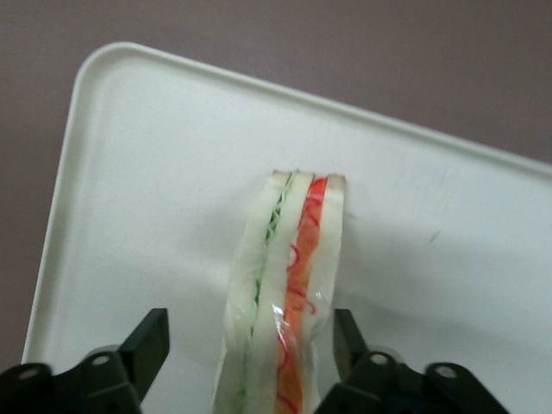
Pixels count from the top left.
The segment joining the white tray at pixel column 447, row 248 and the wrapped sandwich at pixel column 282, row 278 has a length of 4.6in.
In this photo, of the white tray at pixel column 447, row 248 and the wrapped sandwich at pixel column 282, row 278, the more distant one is the white tray.
